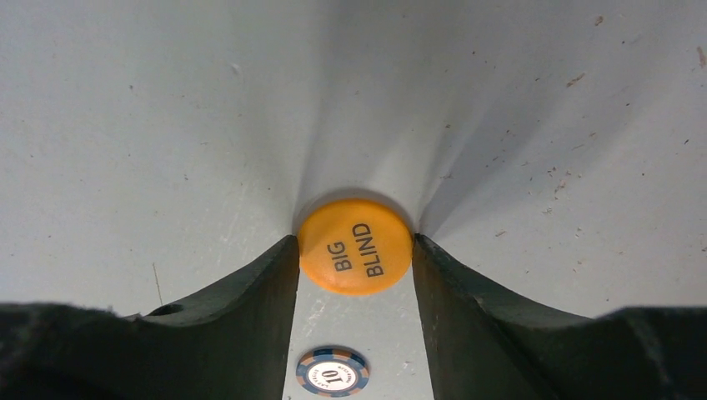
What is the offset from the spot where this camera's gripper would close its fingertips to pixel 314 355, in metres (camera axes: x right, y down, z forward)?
(-0.021, 0.064, 0.038)

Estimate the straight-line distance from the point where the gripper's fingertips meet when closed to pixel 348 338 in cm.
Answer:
6.3

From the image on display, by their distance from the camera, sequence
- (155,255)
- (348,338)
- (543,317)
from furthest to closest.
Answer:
(348,338) → (155,255) → (543,317)

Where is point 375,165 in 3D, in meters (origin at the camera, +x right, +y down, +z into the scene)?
(0.007, -0.013, 0.133)

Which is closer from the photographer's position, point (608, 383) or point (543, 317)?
point (608, 383)

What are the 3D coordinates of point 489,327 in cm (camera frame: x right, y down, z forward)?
(2.3, 2.2, 6.2)

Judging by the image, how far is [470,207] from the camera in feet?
0.462

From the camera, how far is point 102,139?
0.130m

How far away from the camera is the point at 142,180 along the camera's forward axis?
13.8 centimetres

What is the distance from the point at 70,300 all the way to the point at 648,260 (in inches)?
10.50

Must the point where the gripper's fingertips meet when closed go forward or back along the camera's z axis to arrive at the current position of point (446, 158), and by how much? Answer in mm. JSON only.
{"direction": "back", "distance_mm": 19}

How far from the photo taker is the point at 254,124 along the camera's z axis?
126 millimetres

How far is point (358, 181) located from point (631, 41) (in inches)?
3.84

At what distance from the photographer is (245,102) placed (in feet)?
0.400

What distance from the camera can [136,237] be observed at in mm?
153

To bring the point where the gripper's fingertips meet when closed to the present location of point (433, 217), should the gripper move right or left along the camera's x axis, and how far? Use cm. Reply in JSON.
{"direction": "right", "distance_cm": 3.1}

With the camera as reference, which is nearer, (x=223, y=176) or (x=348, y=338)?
(x=223, y=176)

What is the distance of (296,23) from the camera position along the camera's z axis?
10.9 centimetres

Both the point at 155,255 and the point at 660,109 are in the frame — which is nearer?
the point at 660,109

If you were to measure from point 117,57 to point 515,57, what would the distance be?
0.420ft

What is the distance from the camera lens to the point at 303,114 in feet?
0.406

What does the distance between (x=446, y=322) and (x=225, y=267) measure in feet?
0.350

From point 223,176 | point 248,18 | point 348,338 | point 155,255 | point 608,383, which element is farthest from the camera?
point 348,338

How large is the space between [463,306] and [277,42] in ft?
0.307

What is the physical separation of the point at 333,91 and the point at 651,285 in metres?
0.164

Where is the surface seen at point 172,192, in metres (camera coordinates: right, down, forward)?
(-0.073, -0.003, 0.141)

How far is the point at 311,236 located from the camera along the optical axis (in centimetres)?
14.4
